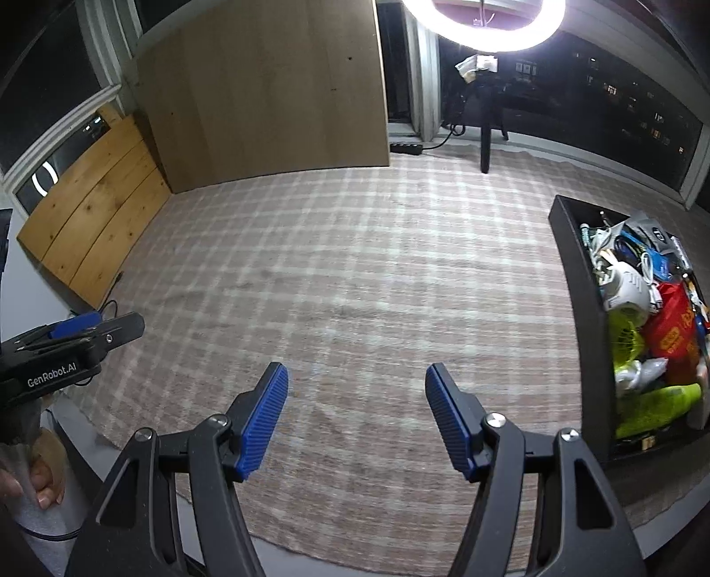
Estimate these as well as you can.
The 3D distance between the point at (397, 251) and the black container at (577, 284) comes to 24.0 centimetres.
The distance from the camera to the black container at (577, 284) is 25.0 centimetres.
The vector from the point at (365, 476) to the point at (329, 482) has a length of 3.3 centimetres.
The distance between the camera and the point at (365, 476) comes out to 20.7 centimetres.
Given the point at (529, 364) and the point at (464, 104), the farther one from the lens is the point at (464, 104).
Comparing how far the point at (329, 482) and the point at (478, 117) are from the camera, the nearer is the point at (329, 482).
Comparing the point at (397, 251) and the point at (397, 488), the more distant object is the point at (397, 251).
